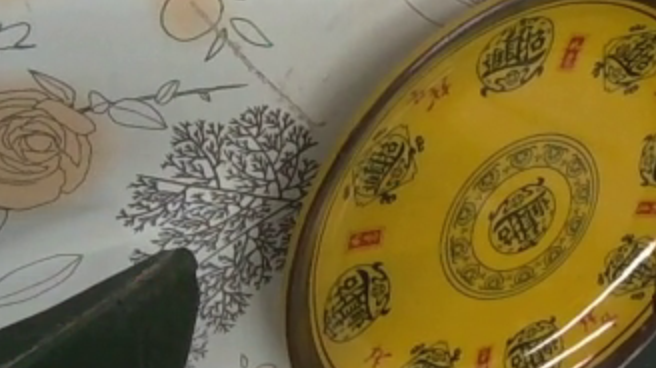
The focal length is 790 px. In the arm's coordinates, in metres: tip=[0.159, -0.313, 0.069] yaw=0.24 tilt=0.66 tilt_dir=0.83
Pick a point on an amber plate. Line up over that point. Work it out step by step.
Amber plate: pixel (495, 215)
Spot straight below the gripper: (334, 184)
Offset right in the image ≈ 0.050 m
Offset up in the image ≈ -0.030 m
Image right, in the arm's axes = (cos(yaw), sin(yaw)) = (cos(0.24), sin(0.24)) = (0.971, 0.238)
Image up, in the arm's axes = (-sin(yaw), cos(yaw)) = (-0.238, 0.971)
Move = offset right × image right + offset up × image up = 0.050 × (0.971, 0.238) + (-0.030) × (-0.238, 0.971) = (0.056, -0.017) m
New position = tip + move = (0.159, -0.313) + (0.056, -0.017) = (0.215, -0.330) m
Distance to move = √(0.056² + (-0.017)²) = 0.059 m
Lined up to begin with (within 0.02 m)? 0.059 ≥ 0.02, so no
